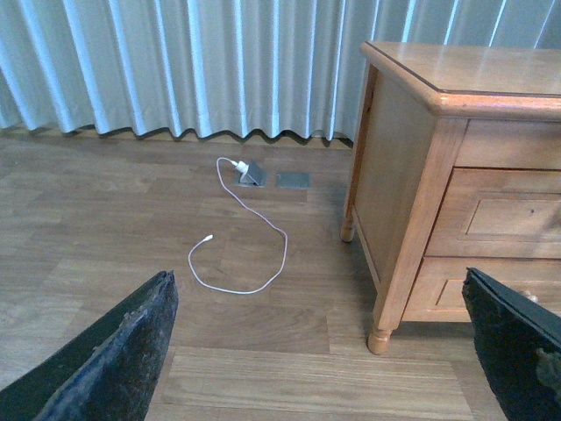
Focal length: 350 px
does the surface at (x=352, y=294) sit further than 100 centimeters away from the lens No.
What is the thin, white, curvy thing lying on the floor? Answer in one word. Cable
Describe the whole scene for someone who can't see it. The view looks across a brownish wood floor toward a pale blue pleated curtain hanging along the back. A wooden piece of furniture with drawers stands on the right, and a white cord runs across the floor from a small grey object. Two dark gripper fingers reach in from the lower corners.
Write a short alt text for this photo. A white cord lies on a wood floor beside a wooden cabinet, with a pale blue curtain behind.
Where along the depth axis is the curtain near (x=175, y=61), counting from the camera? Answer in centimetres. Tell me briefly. 140.6 centimeters, roughly.
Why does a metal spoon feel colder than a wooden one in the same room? Metal conducts heat away from your hand faster than wood does, so it feels colder even at the same temperature.
